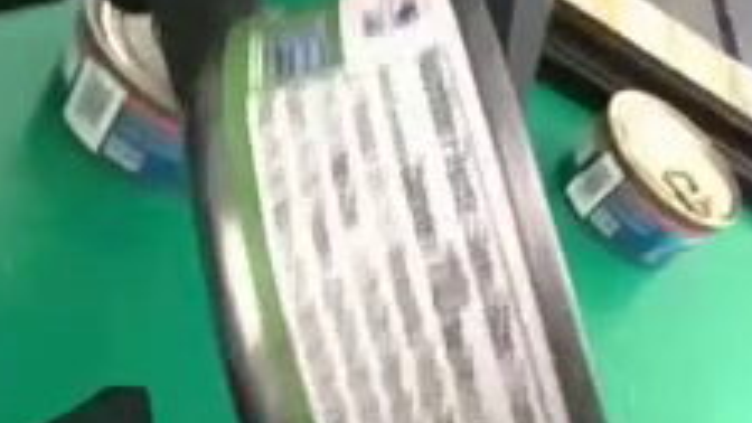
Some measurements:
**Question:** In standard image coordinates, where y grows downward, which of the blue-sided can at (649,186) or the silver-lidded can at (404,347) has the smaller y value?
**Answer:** the blue-sided can

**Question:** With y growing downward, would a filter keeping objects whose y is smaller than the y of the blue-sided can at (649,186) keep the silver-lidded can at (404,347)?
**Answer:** no

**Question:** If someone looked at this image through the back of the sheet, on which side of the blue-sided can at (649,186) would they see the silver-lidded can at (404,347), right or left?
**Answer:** right

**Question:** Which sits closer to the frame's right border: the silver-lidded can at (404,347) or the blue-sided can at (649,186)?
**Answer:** the blue-sided can

